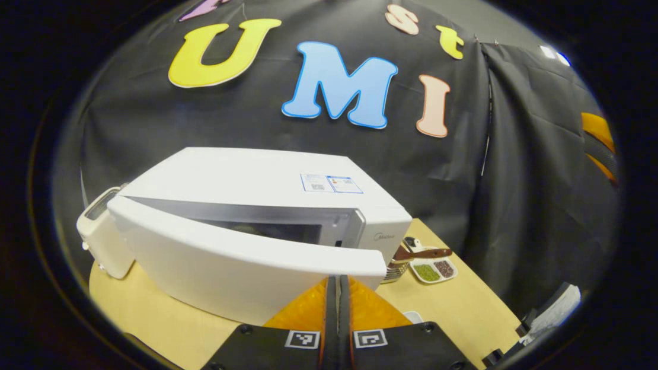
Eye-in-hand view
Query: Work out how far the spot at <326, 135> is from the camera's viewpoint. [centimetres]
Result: 59.1
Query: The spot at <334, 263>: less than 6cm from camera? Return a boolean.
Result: false
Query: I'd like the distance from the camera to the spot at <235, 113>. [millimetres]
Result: 475
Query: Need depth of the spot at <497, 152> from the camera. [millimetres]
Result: 632
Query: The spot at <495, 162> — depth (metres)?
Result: 0.640
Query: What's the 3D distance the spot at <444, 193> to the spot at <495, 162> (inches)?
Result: 13.3
